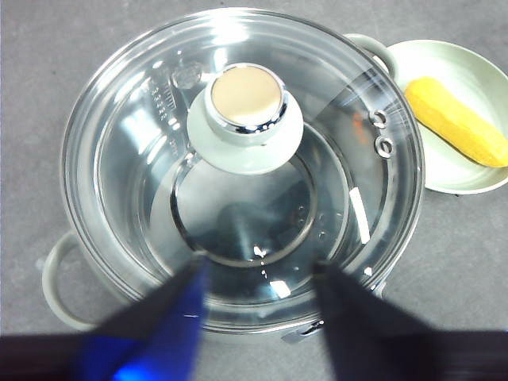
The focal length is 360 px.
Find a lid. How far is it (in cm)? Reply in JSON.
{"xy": [356, 159], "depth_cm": 29.6}
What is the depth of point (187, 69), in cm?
30.5
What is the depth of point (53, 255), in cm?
22.9
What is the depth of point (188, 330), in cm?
10.6
